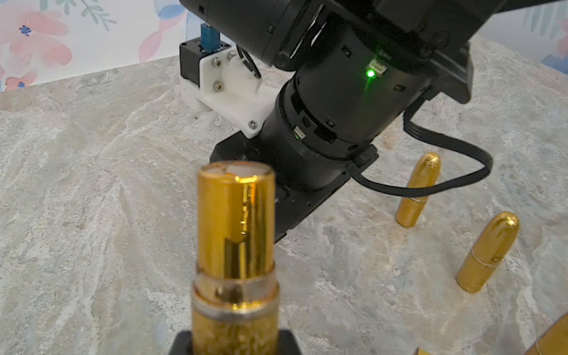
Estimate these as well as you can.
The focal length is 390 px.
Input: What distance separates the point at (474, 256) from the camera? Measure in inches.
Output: 12.7 in
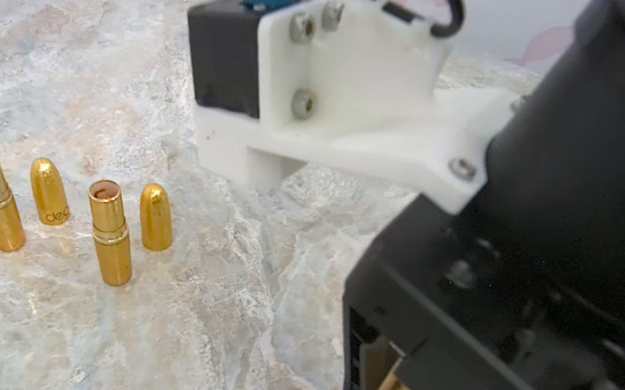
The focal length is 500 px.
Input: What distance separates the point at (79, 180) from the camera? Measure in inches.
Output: 13.3 in
